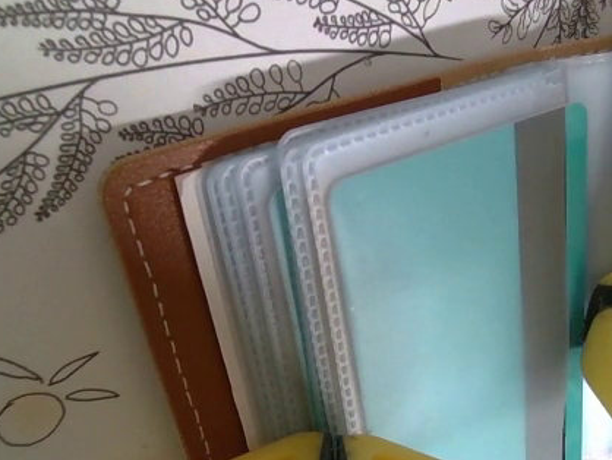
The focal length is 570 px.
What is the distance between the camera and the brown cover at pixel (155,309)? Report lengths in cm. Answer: around 7.7 centimeters
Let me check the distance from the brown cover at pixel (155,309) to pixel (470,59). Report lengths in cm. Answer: around 7.0 centimeters
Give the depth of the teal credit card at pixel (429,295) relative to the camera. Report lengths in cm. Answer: around 9.0 centimeters
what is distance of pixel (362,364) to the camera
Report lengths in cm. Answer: around 8.6 centimeters
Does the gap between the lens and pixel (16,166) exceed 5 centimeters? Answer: yes
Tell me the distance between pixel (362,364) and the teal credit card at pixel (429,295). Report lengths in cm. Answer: around 1.5 centimeters
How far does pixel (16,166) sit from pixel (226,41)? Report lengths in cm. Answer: around 3.2 centimeters
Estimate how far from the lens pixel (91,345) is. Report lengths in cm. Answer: around 8.0 centimeters
